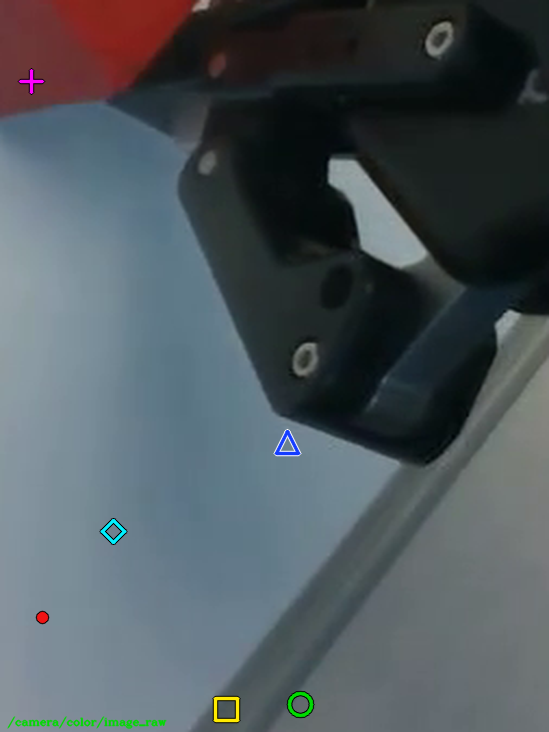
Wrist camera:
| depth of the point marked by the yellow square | 313 mm |
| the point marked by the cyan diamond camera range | 291 mm |
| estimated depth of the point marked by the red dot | 280 mm |
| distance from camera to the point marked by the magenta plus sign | 242 mm |
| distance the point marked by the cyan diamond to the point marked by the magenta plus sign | 100 mm |
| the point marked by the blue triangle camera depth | 323 mm |
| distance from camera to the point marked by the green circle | 338 mm |
